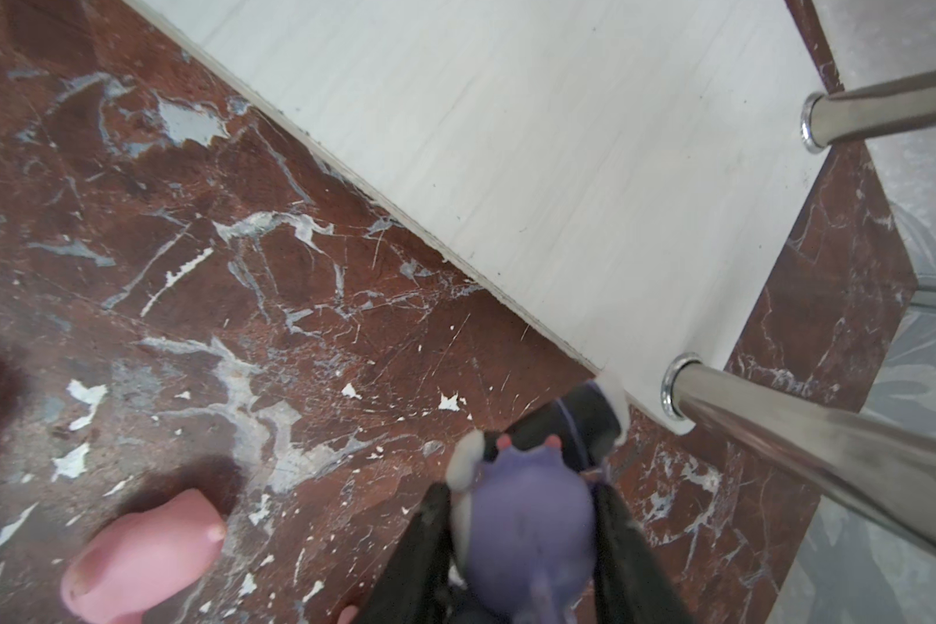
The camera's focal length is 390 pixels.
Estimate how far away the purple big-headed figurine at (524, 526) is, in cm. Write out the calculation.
Actual span ≈ 2.9 cm
Endpoints: (451, 528), (594, 525)
Apparent span = sqrt((594 - 451)^2 + (528 - 525)^2) = 143 px
Distance = focal length * actual span / apparent span = 390 * 2.9 / 143 = 7.9 cm
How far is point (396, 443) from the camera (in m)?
0.197
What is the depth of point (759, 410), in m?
0.159
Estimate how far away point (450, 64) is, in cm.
12.7
